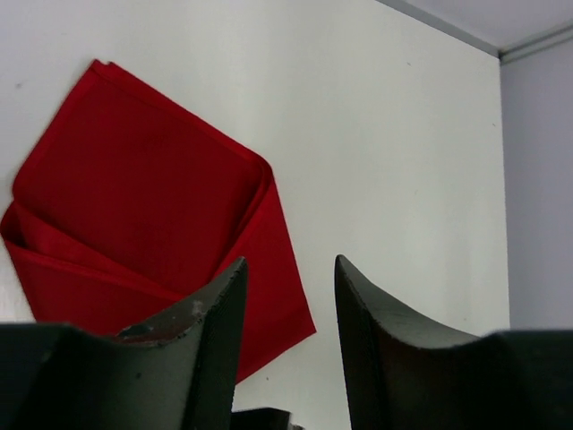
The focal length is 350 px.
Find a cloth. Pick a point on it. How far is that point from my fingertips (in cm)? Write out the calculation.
Where the fingertips would meet: pixel (287, 260), depth ≈ 14.9 cm
Cloth: pixel (138, 202), depth ≈ 31.7 cm
Ahead = object depth - fingertip depth = 31.7 - 14.9 = 16.8 cm
Right of the fingertips ≈ -13.7 cm
Down from the fingertips ≈ -3.2 cm
Straight-line distance = √(ahead² + right² + down²) = √(16.8² + (-13.7)² + (-3.2)²) = 21.9 cm
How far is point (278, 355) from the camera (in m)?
0.396
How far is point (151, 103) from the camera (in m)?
0.327
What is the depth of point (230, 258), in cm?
36.7
